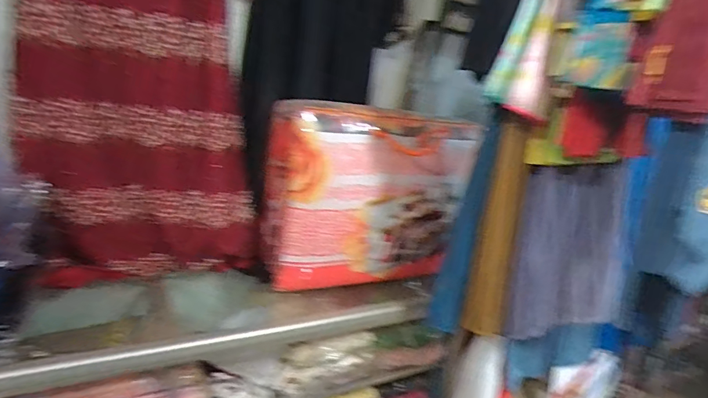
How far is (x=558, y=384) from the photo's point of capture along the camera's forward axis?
1374mm

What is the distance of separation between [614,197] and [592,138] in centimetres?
23.2

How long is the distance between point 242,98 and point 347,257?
0.47m

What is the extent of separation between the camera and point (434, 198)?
1.09m

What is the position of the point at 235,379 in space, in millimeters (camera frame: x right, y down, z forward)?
(-249, 379, 889)

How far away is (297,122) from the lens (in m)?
0.95

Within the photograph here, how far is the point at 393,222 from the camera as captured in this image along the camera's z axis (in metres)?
1.05

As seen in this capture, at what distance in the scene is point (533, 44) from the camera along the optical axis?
27.85 inches

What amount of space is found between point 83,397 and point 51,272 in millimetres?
210

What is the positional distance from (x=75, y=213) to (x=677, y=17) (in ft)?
3.33

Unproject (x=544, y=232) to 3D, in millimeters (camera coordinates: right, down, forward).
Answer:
(420, 75, 934)

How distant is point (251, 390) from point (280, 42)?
0.81 meters

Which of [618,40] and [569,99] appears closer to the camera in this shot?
[618,40]

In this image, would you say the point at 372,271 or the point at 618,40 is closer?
the point at 618,40

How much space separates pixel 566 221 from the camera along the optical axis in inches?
37.44

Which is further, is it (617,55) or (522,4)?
(522,4)

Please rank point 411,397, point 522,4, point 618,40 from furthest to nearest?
point 411,397 → point 522,4 → point 618,40

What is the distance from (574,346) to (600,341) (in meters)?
0.15

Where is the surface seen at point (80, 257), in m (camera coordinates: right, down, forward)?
(-0.508, 0.108, 0.787)

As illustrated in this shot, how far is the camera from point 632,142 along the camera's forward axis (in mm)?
898

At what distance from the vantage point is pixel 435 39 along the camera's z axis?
4.557 ft

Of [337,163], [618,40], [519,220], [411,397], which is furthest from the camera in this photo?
[411,397]

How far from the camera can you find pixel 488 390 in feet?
3.53
